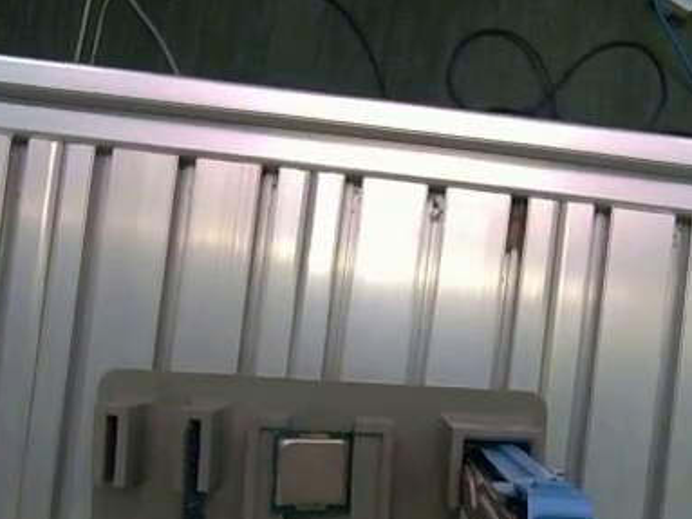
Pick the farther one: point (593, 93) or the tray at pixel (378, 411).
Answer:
point (593, 93)
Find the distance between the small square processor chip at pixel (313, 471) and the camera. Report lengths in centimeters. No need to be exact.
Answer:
Around 31 cm.
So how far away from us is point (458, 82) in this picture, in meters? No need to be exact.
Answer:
Around 1.23 m.
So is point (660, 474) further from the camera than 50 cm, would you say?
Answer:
No.
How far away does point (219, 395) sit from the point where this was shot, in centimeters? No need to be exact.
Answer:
About 33 cm.
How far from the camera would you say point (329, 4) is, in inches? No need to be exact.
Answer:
49 in.
